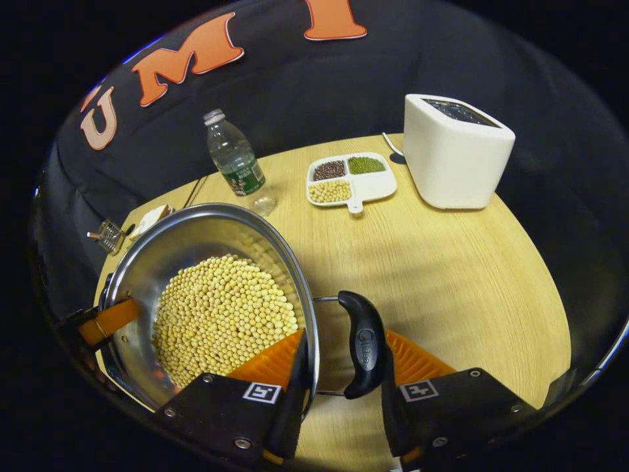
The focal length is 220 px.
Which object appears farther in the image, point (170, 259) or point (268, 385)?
point (170, 259)

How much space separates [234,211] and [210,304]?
0.112 m

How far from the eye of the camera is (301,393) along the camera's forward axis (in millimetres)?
72

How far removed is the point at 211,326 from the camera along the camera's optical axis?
0.176 meters

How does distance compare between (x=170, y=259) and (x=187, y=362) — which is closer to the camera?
(x=187, y=362)

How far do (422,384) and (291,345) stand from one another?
0.083 m

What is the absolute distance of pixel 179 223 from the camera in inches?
7.92

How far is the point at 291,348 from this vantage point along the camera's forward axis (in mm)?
112

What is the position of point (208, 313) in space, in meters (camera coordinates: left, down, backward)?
(0.113, 0.089, -0.185)

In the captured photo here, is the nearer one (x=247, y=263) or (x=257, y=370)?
(x=257, y=370)

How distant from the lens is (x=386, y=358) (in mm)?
97

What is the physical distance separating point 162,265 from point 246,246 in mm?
133

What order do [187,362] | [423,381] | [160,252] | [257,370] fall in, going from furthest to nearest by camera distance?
[160,252], [187,362], [257,370], [423,381]

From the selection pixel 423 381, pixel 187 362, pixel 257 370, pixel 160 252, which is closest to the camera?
pixel 423 381

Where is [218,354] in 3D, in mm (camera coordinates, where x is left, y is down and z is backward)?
(97, 127, -157)

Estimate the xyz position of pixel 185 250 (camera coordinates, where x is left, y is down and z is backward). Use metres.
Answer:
(0.160, 0.018, -0.224)

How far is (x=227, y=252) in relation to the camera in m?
0.225

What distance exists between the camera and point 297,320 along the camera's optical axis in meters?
0.166

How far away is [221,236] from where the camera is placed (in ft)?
0.693

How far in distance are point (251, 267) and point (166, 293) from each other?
0.138m

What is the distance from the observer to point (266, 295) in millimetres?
188

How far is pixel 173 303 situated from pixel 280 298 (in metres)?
0.148

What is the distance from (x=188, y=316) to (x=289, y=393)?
0.179 m
